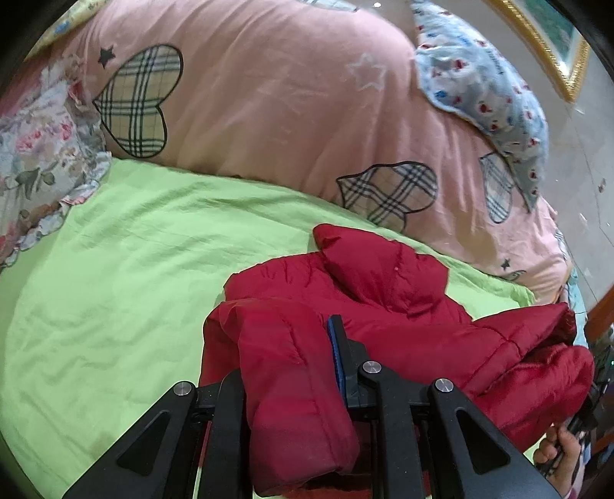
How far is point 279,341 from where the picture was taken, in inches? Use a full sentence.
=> Relative to the camera, point 279,341 sits at a depth of 3.2 inches.
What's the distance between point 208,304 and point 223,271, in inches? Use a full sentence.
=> Going straight from point 208,304 to point 223,271 covers 2.3 inches.
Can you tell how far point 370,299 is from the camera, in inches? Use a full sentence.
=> Point 370,299 has a depth from the camera of 14.7 inches.
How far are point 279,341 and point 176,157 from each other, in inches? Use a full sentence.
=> The direct distance between point 279,341 and point 176,157 works out to 16.7 inches.
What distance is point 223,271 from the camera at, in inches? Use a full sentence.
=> Point 223,271 has a depth from the camera of 13.1 inches.
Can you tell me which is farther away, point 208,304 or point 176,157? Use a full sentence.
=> Of point 208,304 and point 176,157, the more distant from the viewpoint is point 176,157.
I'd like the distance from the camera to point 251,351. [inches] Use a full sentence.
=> The depth of point 251,351 is 3.1 inches.
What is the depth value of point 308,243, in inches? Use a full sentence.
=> The range from the camera to point 308,243 is 16.4 inches.
